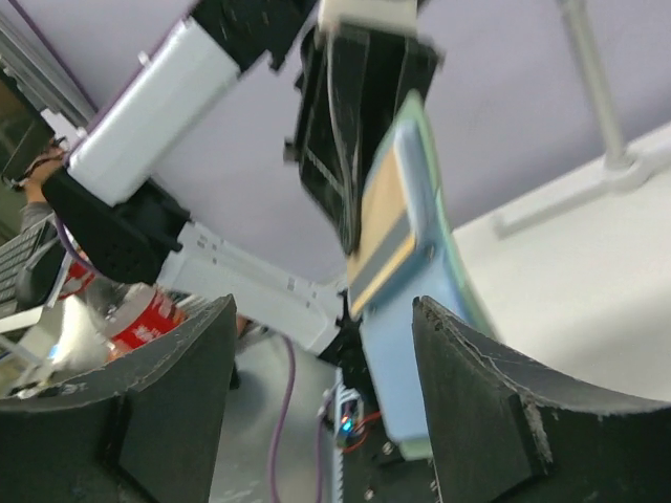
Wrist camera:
Need the farther of the surface at x=159, y=301 and the surface at x=53, y=296 from the camera.
Answer:
surface at x=159, y=301
Distance of the surface at x=517, y=328 from the lens? Answer in inches.
Answer:
21.6
need distance the surface at x=159, y=301 to the surface at x=53, y=296
Answer in inches.
Answer:
5.9
